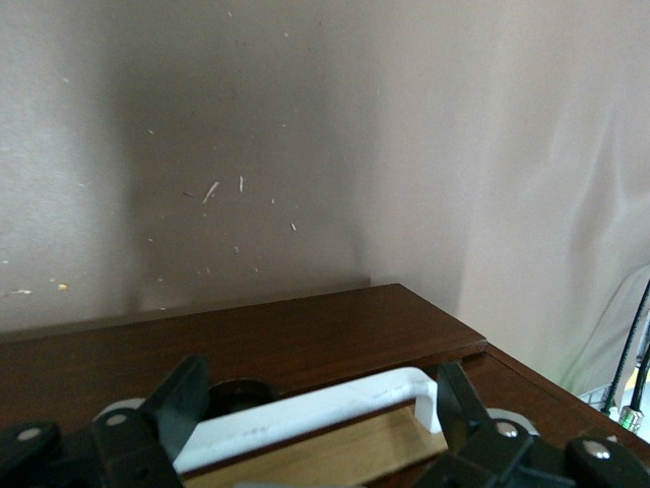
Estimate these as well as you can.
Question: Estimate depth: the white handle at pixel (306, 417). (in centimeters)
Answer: approx. 14.6 cm

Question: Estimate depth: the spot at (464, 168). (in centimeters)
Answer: approx. 35.6 cm

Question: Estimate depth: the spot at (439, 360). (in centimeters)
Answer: approx. 23.7 cm

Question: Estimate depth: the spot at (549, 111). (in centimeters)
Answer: approx. 38.5 cm

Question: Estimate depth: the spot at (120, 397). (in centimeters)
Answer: approx. 18.6 cm

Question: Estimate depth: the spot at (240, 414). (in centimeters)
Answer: approx. 14.1 cm

